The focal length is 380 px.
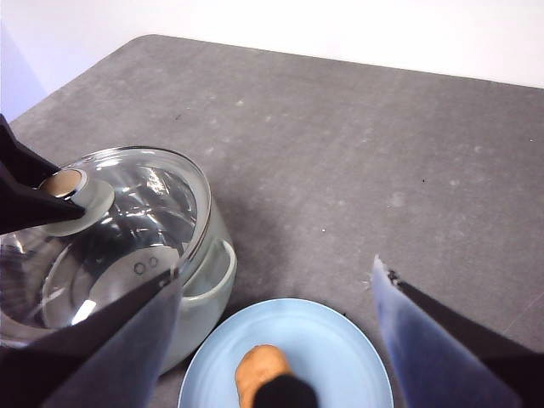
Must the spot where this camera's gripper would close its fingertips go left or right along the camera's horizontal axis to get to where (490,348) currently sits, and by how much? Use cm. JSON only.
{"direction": "right", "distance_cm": 4.5}

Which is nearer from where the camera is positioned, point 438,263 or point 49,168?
point 49,168

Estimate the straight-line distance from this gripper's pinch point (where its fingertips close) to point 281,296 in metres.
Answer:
0.331

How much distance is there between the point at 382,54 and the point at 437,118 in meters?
0.203

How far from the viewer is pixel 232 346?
1.351ft

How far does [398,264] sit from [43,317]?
0.398m

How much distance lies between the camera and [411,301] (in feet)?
0.337

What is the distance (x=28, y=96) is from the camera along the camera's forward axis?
4.794 feet

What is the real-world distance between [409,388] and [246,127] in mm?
613

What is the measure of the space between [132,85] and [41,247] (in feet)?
1.651

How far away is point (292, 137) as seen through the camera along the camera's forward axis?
2.121ft

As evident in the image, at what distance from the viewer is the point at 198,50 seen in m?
0.907

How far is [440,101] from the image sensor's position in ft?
2.158

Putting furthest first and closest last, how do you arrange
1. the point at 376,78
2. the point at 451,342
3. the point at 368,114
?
the point at 376,78, the point at 368,114, the point at 451,342

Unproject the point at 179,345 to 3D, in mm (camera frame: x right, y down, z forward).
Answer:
(-96, 139, 374)

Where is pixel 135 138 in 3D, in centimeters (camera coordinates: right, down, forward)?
(-26.1, -11.6, 70.0)

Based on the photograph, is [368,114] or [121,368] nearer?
[121,368]

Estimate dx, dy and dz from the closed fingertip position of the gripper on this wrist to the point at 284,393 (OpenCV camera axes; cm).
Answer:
(0.5, 15.3, 22.5)

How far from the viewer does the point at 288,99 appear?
72.3 centimetres

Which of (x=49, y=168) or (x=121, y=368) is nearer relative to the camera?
(x=121, y=368)

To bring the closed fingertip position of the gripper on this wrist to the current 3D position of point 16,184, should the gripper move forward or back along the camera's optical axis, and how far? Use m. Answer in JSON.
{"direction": "forward", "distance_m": 0.144}

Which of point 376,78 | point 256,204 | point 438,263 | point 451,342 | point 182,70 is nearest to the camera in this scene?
point 451,342

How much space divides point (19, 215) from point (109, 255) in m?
0.223

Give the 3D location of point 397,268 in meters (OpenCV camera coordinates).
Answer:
(0.141, 0.078, 0.458)

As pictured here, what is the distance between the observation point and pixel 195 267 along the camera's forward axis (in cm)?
34.8

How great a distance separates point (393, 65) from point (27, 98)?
1.379 meters

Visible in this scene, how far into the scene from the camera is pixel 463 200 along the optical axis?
0.511 meters
